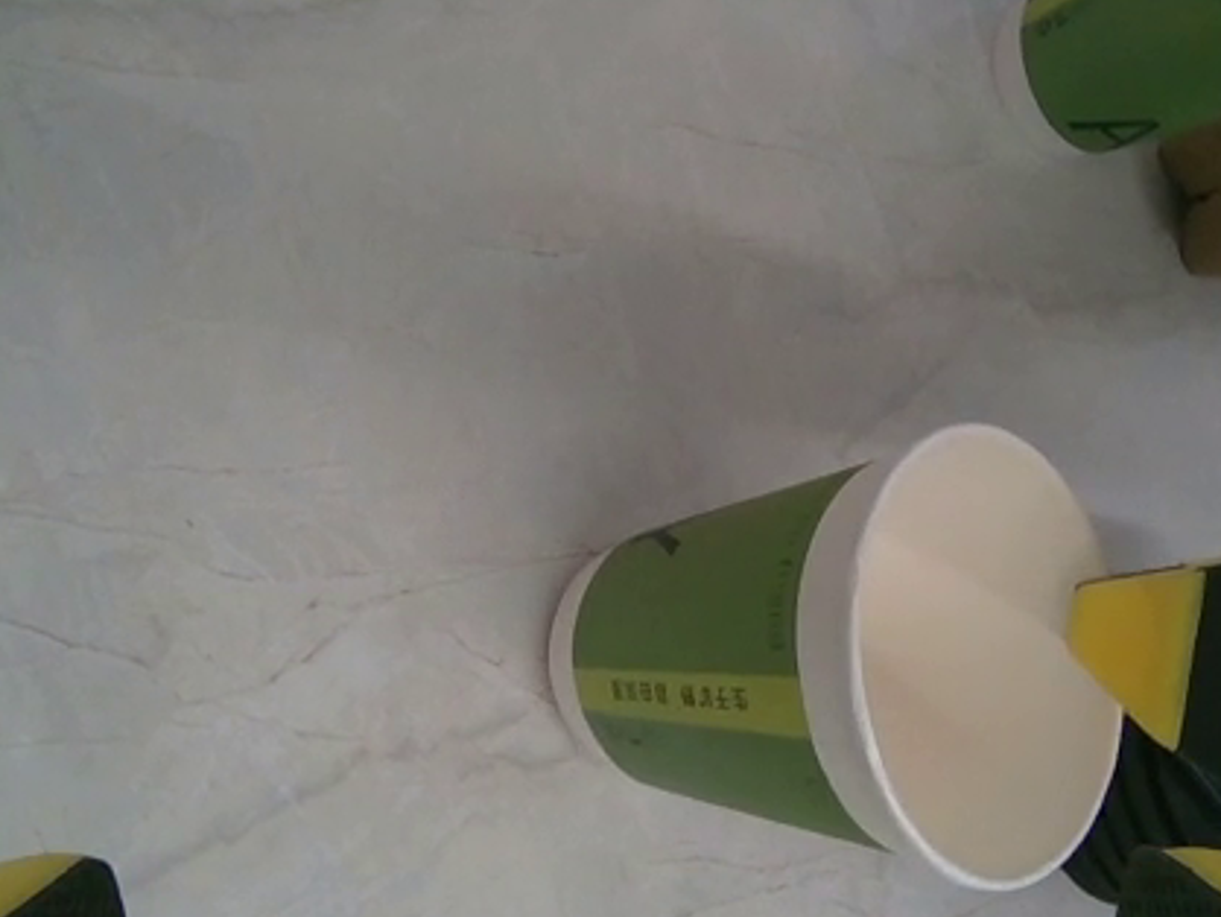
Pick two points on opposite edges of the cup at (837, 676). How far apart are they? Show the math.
True span ≈ 7.7 cm
Endpoints: (792, 823), (909, 450)
Apparent span = sqrt((909 - 792)^2 + (823 - 450)^2) = 391 px
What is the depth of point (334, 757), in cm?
26.1
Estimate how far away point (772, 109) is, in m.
0.35
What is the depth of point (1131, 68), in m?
0.37
